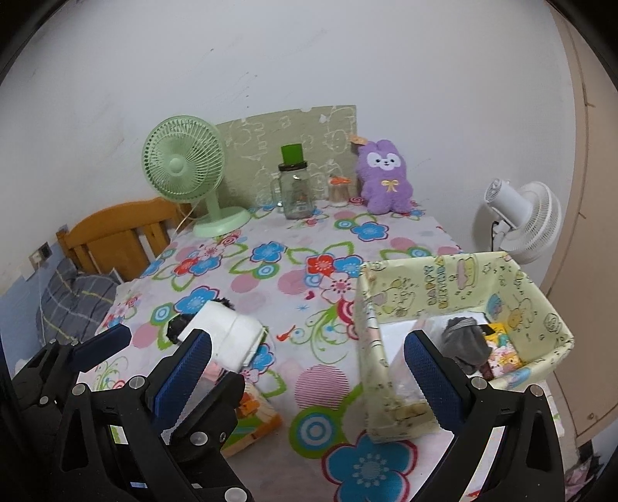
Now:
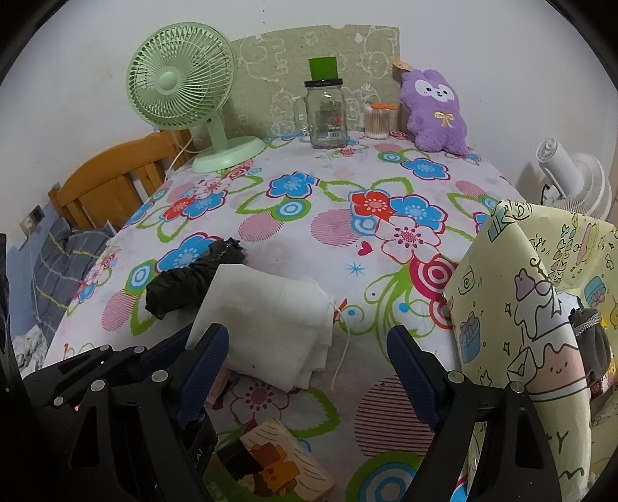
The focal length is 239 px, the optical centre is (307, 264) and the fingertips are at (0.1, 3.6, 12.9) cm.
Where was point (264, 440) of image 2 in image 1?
[243, 391]
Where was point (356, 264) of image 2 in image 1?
[303, 305]
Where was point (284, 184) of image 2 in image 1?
[262, 252]
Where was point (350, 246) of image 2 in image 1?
[301, 294]
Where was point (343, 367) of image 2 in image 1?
[290, 360]
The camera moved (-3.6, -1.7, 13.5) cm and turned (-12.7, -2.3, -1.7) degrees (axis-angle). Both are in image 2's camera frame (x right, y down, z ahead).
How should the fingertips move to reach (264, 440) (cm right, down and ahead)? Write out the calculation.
In image 1: (243, 391)
Lens distortion: too large to triangulate
Depth by eye ≈ 10.0 cm
Right of the camera ≈ -2.2 cm
Down from the camera ≈ 9.3 cm
From the fingertips = (right, down, depth) − fingertips = (-2.2, 9.3, 10.0) − (0.1, 3.6, 12.9) = (-2.3, 5.7, -2.9) cm
Would closing now pinch that exact spot? no
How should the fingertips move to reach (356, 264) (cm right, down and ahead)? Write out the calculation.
In image 1: (303, 305)
Lens distortion: small
Corrected for the turn = (303, 305) rotated by (12.7, 2.3, 1.7) degrees = (312, 252)
Disparity in x = 312 − 356 = -44 px
Pixels from centre = 312 − 307 = 5 px
Depth = (focal length × move right − pixels from centre × move ahead) / disparity = (239 × (-3.6) − 5 × 13.5) / (-44) = (-860.4 − 67.5) / (-44) = -927.9 / (-44) = 21.1 cm
Right of the camera ≈ 4.5 cm
Down from the camera ≈ 0.0 cm
From the fingertips = (right, down, depth) − fingertips = (4.5, 0.0, 21.1) − (0.1, 3.6, 12.9) = (4.4, -3.6, 8.2) cm
Would closing now pinch that exact spot? no
